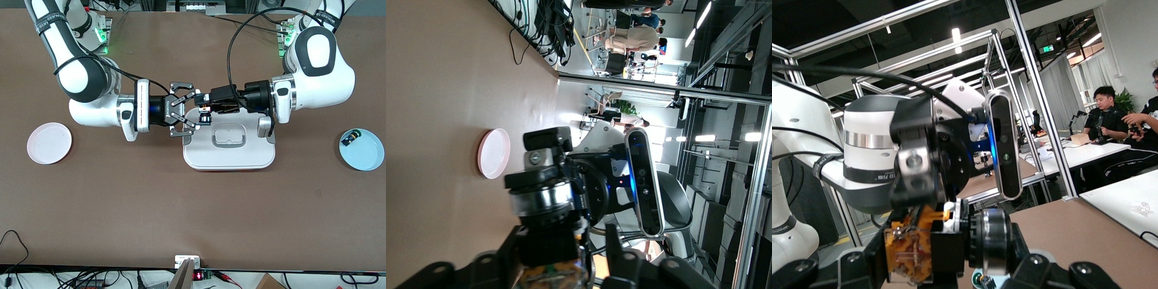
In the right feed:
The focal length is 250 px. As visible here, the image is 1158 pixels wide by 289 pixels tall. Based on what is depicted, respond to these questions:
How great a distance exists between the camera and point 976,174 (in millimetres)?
246

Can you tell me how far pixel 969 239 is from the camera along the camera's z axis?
0.13 metres

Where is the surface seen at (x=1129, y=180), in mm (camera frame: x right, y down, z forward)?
(867, 192, 1276)

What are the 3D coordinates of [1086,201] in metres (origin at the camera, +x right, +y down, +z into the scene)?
(0.601, 0.282, 1.211)

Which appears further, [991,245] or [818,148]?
[818,148]

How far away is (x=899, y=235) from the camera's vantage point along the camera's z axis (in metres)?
0.13

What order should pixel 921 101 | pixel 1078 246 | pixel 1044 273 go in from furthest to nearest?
pixel 1078 246 > pixel 921 101 > pixel 1044 273

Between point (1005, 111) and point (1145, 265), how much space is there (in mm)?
757

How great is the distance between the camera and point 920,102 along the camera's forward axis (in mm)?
170

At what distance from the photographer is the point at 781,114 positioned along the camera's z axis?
427 millimetres

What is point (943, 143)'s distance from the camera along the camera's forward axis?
0.21m

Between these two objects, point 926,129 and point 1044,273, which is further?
point 926,129

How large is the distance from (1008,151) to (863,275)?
141 mm

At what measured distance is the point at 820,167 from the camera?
1.237ft

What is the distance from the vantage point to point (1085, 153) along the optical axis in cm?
245.9

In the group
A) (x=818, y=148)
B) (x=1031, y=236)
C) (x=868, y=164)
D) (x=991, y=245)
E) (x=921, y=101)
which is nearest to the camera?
(x=991, y=245)

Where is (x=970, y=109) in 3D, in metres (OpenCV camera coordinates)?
(0.006, -0.032, 0.229)

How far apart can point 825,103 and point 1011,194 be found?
0.42m

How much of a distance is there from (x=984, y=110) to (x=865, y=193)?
150 mm

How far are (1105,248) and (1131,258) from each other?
0.09 meters

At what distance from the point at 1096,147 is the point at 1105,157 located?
0.36 metres

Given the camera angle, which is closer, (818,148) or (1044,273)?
(1044,273)

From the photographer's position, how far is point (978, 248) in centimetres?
13.1
